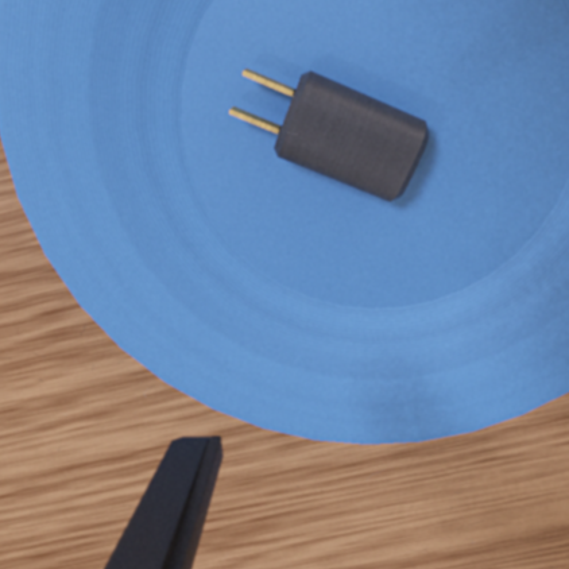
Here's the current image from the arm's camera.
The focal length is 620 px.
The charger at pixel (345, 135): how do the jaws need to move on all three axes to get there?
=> Left by 13 mm, up by 30 mm, forward by 106 mm.
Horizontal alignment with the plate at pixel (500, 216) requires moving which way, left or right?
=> Right.
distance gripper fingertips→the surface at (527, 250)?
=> 139 mm.
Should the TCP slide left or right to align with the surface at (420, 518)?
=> Right.
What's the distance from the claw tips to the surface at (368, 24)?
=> 139 mm.
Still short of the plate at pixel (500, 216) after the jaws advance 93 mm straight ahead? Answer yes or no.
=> Yes.
